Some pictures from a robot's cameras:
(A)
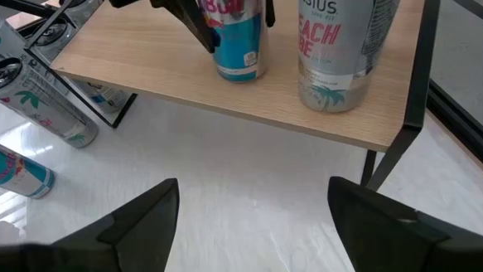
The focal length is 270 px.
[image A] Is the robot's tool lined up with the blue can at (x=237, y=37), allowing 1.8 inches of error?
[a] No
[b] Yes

a

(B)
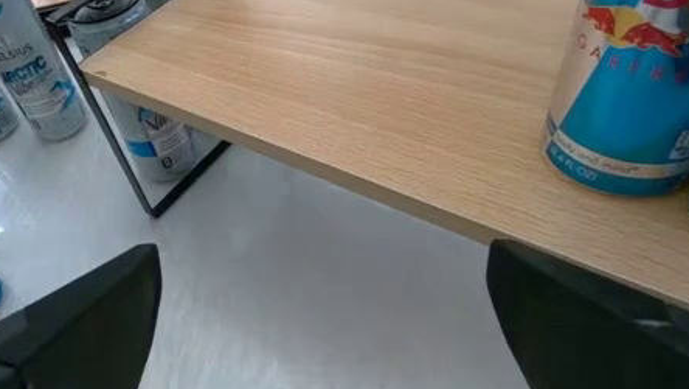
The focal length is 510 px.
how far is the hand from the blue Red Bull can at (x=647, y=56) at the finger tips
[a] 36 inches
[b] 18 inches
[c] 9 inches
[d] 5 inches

d

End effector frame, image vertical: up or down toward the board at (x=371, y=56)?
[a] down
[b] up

b

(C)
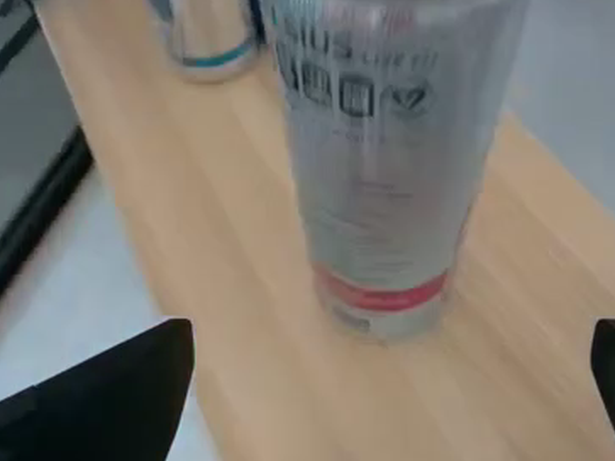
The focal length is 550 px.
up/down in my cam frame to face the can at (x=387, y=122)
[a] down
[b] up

b

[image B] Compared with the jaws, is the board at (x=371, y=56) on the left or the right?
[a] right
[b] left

a

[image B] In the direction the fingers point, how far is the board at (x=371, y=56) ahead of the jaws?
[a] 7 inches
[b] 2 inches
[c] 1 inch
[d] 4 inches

a

